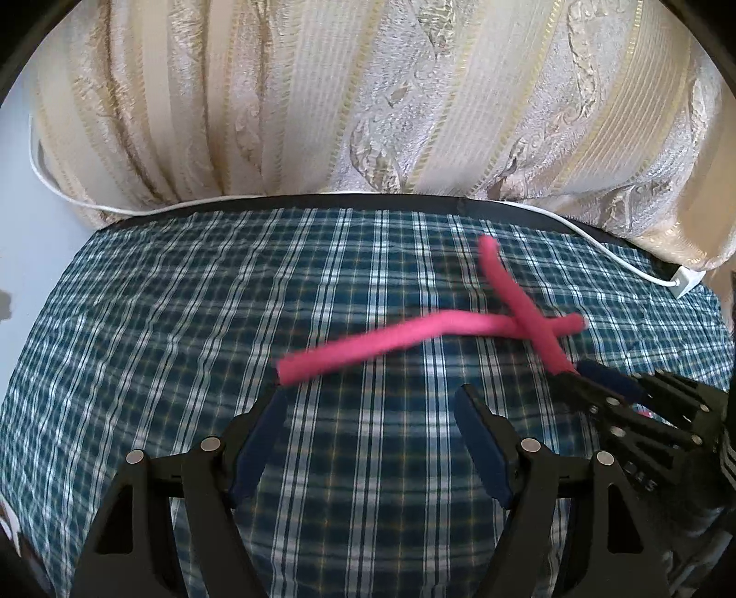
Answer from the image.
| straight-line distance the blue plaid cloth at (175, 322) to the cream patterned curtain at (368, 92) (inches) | 10.5 |
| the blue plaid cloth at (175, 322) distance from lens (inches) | 7.5 |
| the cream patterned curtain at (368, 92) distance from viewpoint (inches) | 8.2 |
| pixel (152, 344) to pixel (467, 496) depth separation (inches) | 2.1 |
